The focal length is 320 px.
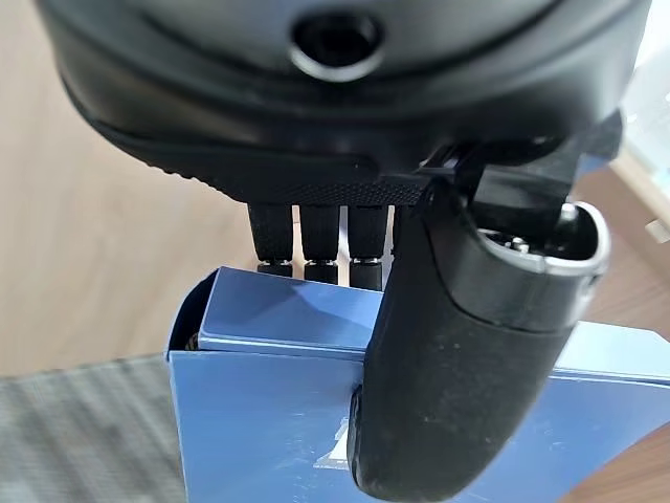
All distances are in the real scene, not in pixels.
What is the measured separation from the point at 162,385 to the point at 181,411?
2.085 feet

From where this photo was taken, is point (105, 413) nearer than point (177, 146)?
No

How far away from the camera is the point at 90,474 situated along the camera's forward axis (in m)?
0.49

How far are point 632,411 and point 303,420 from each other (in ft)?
0.51

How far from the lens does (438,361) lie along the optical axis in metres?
0.07

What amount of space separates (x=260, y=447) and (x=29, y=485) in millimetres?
571

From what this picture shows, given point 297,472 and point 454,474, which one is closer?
point 454,474

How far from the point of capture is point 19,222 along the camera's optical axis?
0.32 meters

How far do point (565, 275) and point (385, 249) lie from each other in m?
0.11

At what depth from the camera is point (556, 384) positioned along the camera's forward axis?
132mm

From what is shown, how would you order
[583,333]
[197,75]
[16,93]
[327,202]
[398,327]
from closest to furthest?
[197,75] < [398,327] < [327,202] < [583,333] < [16,93]

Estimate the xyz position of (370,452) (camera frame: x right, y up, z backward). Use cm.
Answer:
(0.5, -5.2, -8.8)

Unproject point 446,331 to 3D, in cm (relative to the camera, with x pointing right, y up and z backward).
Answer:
(1.9, -1.3, -6.2)

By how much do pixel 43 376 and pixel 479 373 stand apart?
731 millimetres

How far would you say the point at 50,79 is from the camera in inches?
9.70

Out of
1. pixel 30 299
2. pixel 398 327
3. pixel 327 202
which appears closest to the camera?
pixel 398 327

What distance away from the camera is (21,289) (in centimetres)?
37.8

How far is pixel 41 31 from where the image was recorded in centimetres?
22.2

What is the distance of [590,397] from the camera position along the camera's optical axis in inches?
5.57

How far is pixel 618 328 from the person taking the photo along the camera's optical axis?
15.7 centimetres

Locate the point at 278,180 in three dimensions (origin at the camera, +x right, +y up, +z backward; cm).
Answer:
(-1.8, 2.1, -8.0)

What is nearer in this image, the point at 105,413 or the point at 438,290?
the point at 438,290
